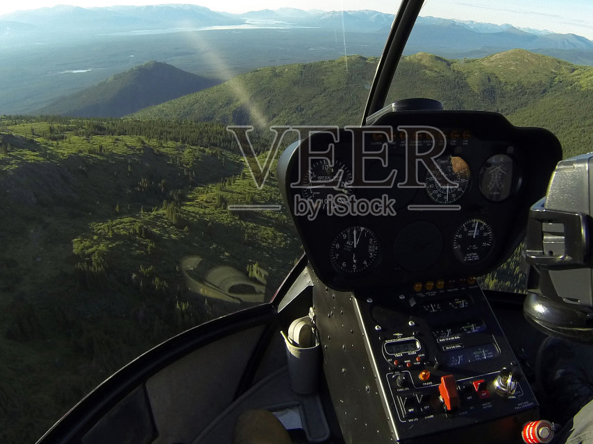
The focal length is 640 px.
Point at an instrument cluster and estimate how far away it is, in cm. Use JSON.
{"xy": [414, 197], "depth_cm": 111.2}
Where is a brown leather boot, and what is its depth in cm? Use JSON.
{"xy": [256, 437], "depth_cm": 103.8}
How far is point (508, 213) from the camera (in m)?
1.160
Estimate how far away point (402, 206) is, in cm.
111.0
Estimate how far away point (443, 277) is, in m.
1.129
